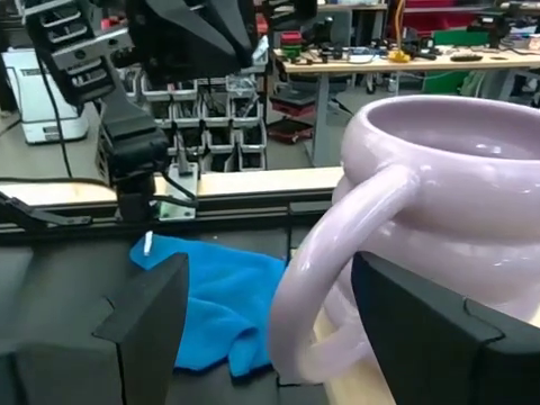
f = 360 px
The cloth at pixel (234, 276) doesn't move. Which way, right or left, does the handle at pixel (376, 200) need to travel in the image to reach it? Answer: left
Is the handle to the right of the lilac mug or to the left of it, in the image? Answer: left
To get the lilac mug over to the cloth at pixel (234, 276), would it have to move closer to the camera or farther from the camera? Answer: farther
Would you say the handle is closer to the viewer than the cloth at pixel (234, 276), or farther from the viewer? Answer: closer
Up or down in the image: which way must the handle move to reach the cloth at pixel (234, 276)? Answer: down
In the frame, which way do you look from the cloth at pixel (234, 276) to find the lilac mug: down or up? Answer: up
